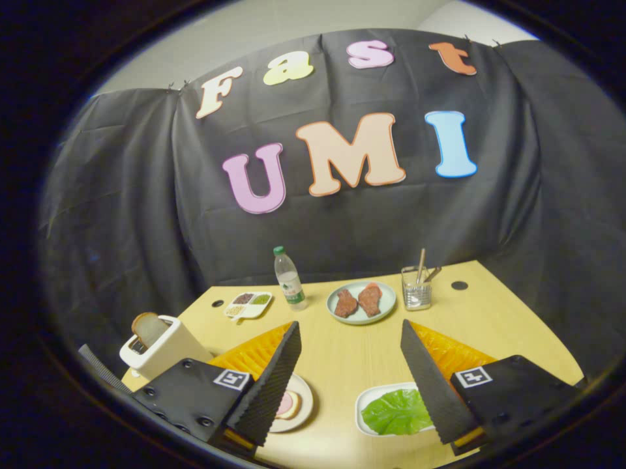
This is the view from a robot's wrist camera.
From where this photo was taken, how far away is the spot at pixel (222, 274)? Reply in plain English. Depth: 101.8 centimetres.
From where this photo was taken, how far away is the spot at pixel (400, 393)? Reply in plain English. Depth: 25.6 centimetres.
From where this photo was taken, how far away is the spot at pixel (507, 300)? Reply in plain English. Depth: 41.6 centimetres.
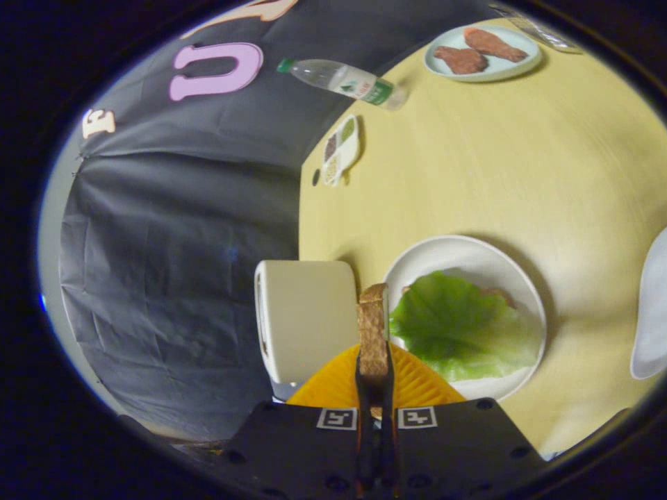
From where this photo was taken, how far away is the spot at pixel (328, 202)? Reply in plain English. Depth: 54.2 centimetres.
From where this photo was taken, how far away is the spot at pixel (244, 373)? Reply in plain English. Depth: 80.2 centimetres.
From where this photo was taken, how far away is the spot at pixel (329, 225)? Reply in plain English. Depth: 51.5 centimetres.
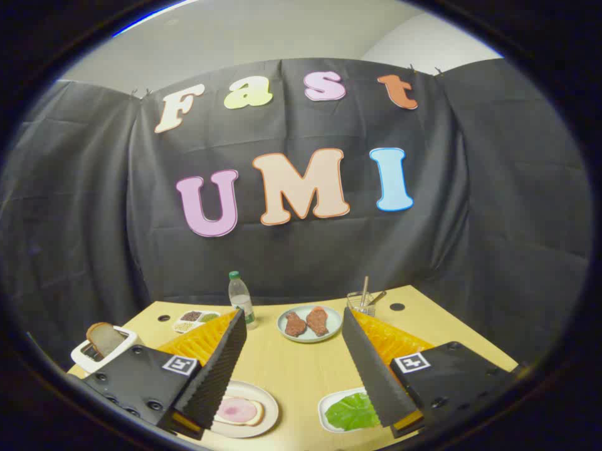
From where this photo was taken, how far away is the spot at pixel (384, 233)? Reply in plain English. Depth: 84.8 centimetres.
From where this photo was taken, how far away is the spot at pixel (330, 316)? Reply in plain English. Depth: 63.2 centimetres.
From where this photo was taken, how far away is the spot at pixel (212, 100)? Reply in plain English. Depth: 76.8 centimetres.
